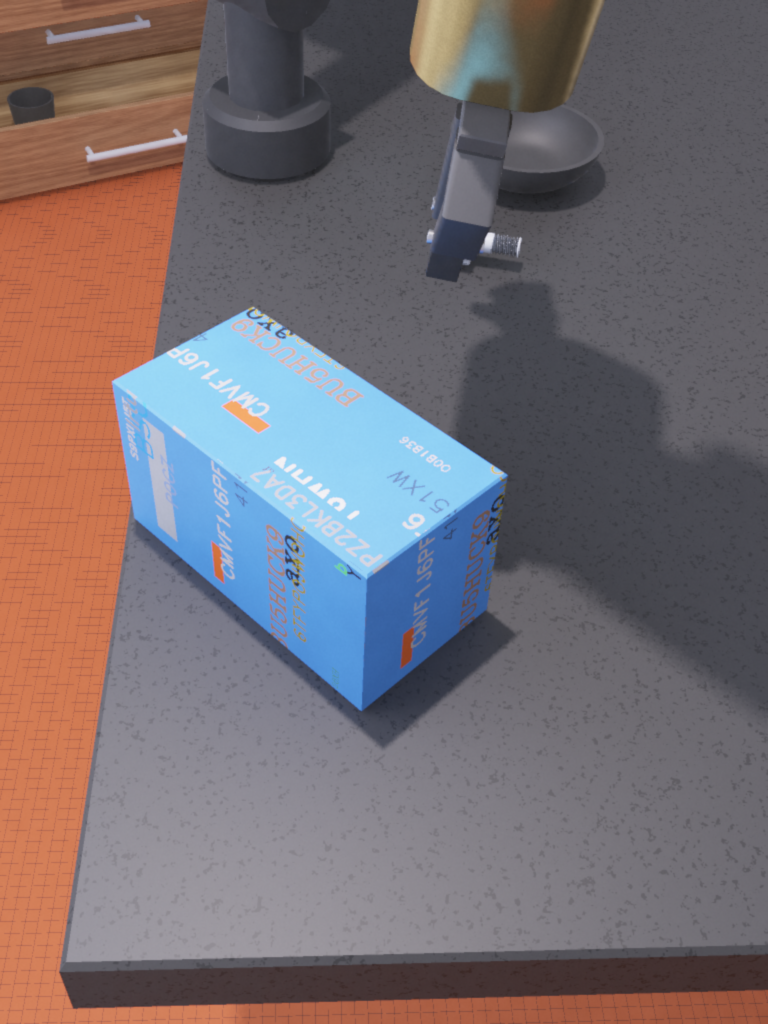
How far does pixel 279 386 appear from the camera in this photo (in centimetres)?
40.6

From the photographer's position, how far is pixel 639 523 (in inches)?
18.26

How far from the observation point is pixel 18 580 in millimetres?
1327

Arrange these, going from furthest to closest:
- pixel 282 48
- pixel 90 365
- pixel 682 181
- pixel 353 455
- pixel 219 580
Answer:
pixel 90 365
pixel 682 181
pixel 282 48
pixel 219 580
pixel 353 455

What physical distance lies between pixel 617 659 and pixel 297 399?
14.5cm

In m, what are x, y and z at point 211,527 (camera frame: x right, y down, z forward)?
(-0.060, 0.005, 0.408)

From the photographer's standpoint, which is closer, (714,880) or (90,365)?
(714,880)

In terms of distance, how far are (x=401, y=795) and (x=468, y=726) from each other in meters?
0.035

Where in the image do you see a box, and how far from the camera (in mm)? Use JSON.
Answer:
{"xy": [311, 500], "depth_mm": 368}

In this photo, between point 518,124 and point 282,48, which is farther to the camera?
point 518,124

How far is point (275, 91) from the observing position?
61.0cm

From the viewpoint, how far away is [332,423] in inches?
15.51

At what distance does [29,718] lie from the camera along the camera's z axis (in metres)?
1.199

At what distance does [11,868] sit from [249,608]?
2.576 ft

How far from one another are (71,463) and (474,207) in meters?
1.183

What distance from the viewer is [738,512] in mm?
470

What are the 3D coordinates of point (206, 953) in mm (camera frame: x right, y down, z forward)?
(-51, 126, 337)

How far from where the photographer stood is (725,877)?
1.178 ft
